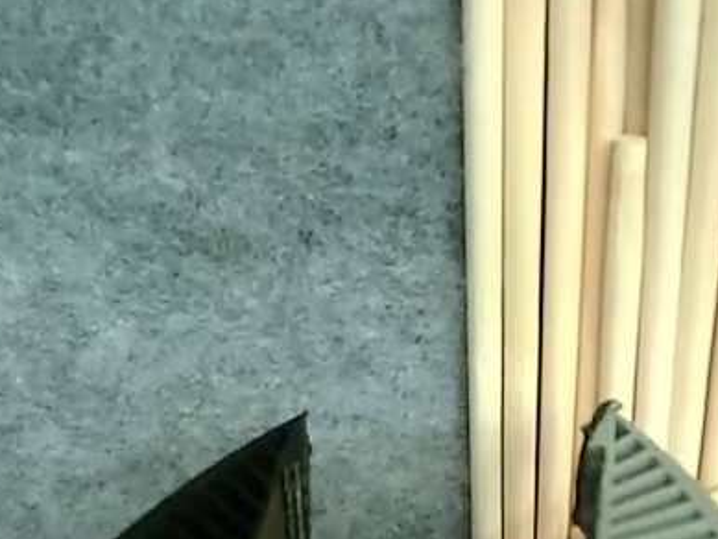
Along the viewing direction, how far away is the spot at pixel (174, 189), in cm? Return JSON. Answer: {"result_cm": 12.9}
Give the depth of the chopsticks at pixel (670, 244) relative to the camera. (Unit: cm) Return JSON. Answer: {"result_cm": 12.2}
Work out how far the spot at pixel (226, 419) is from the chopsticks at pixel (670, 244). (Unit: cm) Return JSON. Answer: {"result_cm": 8.0}
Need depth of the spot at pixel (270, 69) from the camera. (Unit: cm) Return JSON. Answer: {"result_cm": 12.2}
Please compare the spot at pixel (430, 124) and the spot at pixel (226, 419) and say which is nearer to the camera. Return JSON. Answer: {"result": "spot at pixel (430, 124)"}
